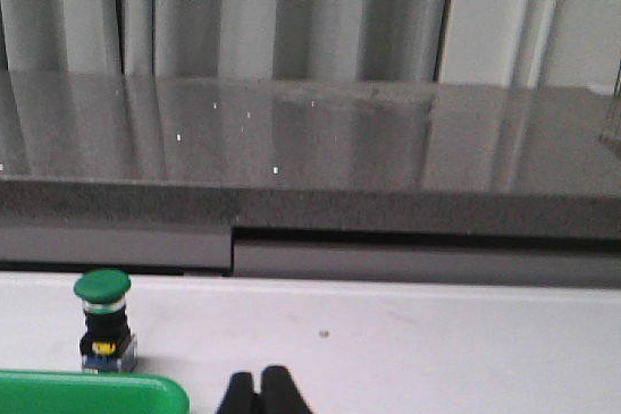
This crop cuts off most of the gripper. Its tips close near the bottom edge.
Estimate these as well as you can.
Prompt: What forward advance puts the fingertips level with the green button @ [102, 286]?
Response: Around 25.1 centimeters.

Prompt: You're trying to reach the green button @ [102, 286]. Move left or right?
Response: Left.

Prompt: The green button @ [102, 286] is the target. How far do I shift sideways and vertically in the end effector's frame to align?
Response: Left by 10.8 centimeters, then down by 8.0 centimeters.

